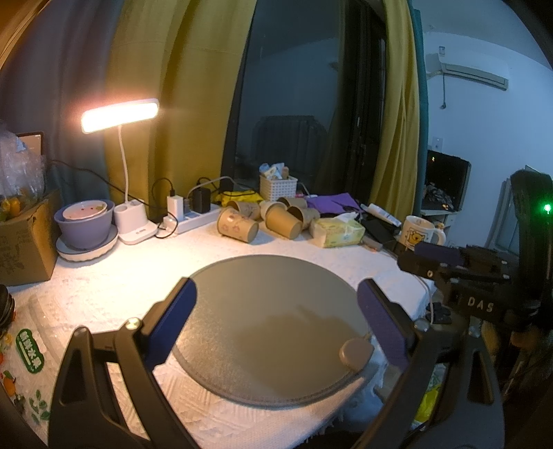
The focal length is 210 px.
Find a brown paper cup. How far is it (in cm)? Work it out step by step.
Pixel: (233, 225)
Endpoints: (219, 216), (254, 237)
Span in the image = sqrt((254 - 219)^2 + (237 - 216)^2) = 41 px
Physical span: about 10.0 cm
Depth = focal length * physical span / span in the image = 210 * 10.0 / 41 = 51.2 cm
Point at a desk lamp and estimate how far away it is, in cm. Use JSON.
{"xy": [135, 228], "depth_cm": 45.3}
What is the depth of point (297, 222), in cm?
52.4
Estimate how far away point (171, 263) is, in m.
0.39
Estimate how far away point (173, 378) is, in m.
0.17
